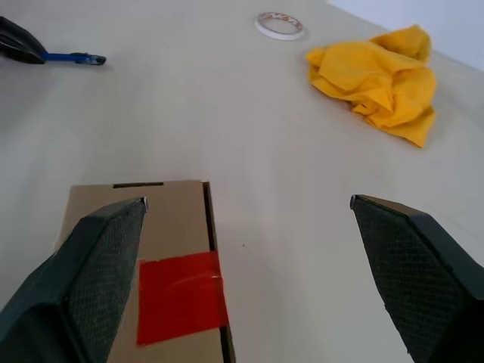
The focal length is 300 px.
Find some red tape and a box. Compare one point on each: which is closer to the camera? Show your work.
Red tape: at (182, 302), depth ~ 16.6 cm
Box: at (185, 202), depth ~ 21.2 cm
Compare the depths: 16.6 < 21.2
Closer: red tape
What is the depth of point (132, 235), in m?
0.093
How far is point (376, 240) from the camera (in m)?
0.087
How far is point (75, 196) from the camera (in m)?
0.195
